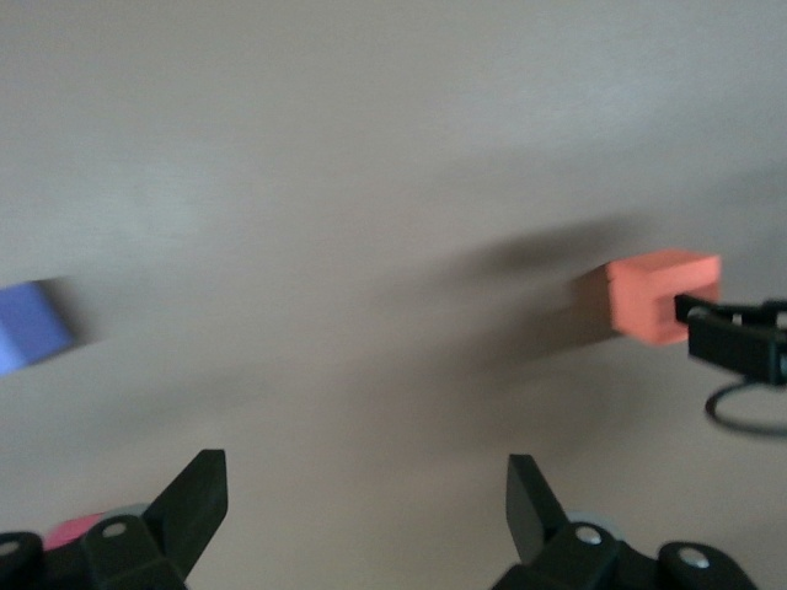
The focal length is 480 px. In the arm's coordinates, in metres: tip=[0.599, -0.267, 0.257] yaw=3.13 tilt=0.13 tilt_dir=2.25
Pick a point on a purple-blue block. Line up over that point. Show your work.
Purple-blue block: at (27, 325)
Going straight down, the gripper lands at: (361, 316)
Error right in the picture ≈ -0.256 m
Error up in the picture ≈ 0.011 m
Picture right, in the arm's axes = (cos(yaw), sin(yaw)) = (cos(3.13), sin(3.13)) = (-1.000, 0.012)
Picture up, in the arm's axes = (-sin(yaw), cos(yaw)) = (-0.012, -1.000)
Move = error right · picture right + error up · picture up = -0.256 · (-1.000, 0.012) + 0.011 · (-0.012, -1.000) = (0.256, -0.014) m
Target = tip + move = (0.599, -0.267) + (0.256, -0.014) = (0.855, -0.281) m
Length of the move = √(0.256² + (-0.014)²) = 0.256 m
Lined up before the move (within 0.02 m)? 0.256 ≥ 0.02, so no
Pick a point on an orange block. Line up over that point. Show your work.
Orange block: at (658, 294)
Going straight down, the gripper lands at: (361, 316)
Error right in the picture ≈ 0.230 m
Error up in the picture ≈ 0.024 m
Picture right, in the arm's axes = (cos(yaw), sin(yaw)) = (cos(3.13), sin(3.13)) = (-1.000, 0.012)
Picture up, in the arm's axes = (-sin(yaw), cos(yaw)) = (-0.012, -1.000)
Move = error right · picture right + error up · picture up = 0.230 · (-1.000, 0.012) + 0.024 · (-0.012, -1.000) = (-0.230, -0.021) m
Target = tip + move = (0.599, -0.267) + (-0.230, -0.021) = (0.369, -0.288) m
Length of the move = √((-0.230)² + (-0.021)²) = 0.231 m
Lined up before the move (within 0.02 m)? 0.231 ≥ 0.02, so no
